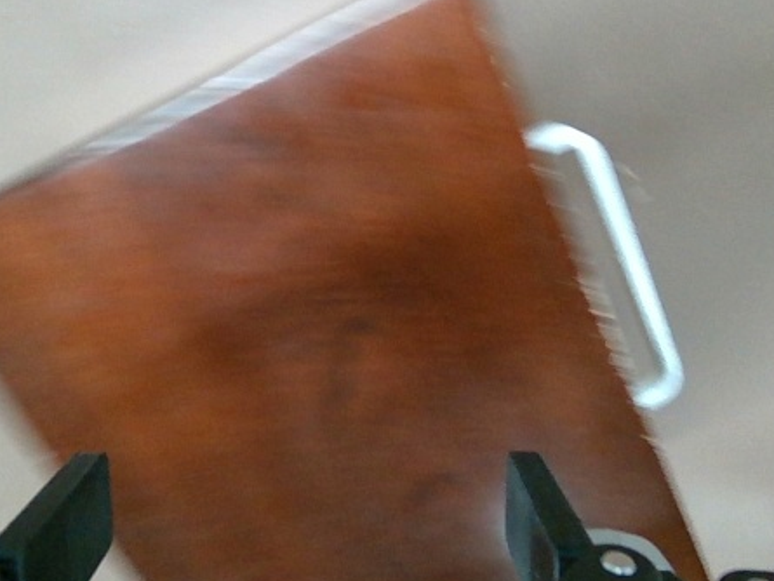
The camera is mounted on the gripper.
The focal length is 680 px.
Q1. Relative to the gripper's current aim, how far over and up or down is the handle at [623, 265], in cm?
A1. right: 21.3, up: 0.1

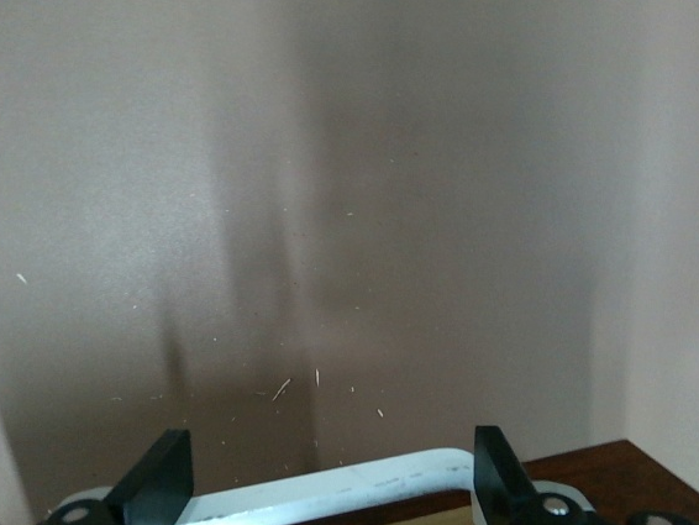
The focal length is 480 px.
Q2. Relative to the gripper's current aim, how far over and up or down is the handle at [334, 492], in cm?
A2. right: 0.1, down: 0.8

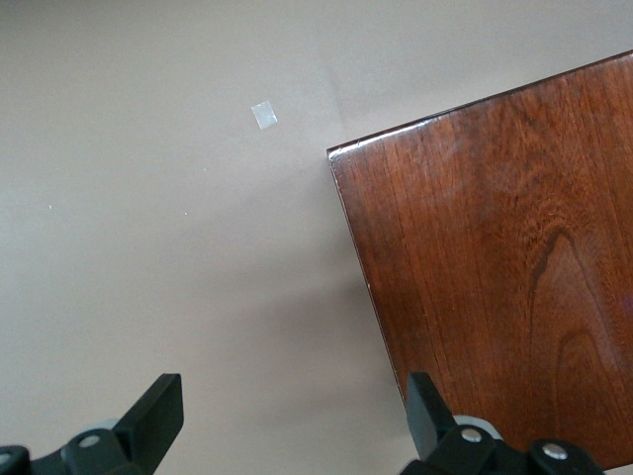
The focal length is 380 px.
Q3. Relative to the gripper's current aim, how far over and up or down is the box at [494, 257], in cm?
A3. right: 14.8, up: 3.7

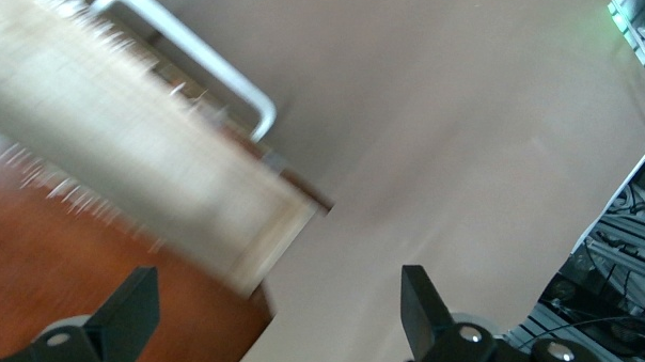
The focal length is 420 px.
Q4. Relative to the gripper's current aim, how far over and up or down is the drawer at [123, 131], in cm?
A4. left: 15.2, up: 3.9

